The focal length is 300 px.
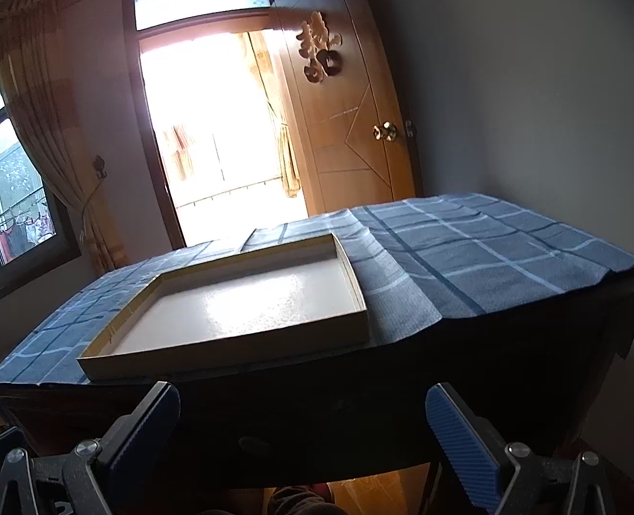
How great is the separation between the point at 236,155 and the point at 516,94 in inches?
83.68

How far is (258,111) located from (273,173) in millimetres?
555

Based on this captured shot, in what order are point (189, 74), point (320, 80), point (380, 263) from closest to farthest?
1. point (380, 263)
2. point (320, 80)
3. point (189, 74)

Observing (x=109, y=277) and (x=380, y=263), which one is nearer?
(x=380, y=263)

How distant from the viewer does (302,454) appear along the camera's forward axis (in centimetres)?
25.3

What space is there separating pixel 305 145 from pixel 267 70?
123.0 centimetres

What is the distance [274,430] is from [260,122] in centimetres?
242.3

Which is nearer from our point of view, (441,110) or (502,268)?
(502,268)

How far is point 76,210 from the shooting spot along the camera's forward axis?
1.111m

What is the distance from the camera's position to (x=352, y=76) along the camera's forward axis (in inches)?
38.07

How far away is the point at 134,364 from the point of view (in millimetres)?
242

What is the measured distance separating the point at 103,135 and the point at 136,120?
19.2 cm

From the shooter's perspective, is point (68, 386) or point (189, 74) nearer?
point (68, 386)

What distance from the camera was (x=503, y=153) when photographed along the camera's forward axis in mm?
659

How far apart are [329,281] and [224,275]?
0.664 ft

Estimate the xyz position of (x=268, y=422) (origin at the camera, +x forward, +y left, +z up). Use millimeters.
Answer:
(243, 45, -152)

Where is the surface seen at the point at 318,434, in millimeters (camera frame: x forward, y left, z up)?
(248, -3, -168)

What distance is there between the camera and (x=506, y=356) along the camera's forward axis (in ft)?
0.756

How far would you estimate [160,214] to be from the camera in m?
1.389

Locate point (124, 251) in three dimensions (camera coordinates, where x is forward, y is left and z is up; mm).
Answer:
(1307, 992, 64)

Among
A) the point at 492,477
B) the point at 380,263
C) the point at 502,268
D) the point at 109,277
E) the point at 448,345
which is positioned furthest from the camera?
the point at 109,277

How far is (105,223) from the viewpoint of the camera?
1210 mm

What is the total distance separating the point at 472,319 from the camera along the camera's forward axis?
230 millimetres
